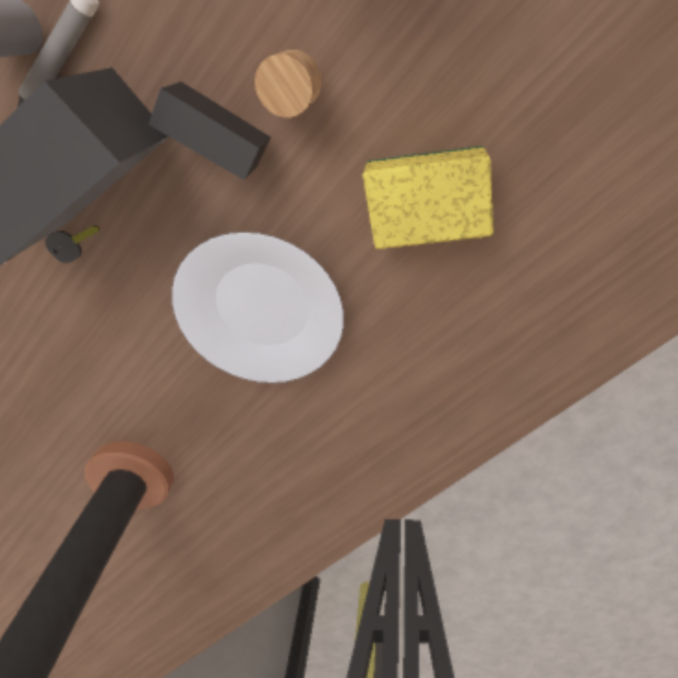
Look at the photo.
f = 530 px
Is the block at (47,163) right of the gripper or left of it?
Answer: left
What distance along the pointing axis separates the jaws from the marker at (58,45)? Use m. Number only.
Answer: 0.320
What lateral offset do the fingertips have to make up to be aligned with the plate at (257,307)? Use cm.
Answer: 13.5 left
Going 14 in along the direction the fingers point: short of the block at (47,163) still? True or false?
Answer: False
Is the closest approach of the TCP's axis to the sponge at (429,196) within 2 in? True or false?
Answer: True
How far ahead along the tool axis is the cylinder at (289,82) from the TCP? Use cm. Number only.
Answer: 29.0
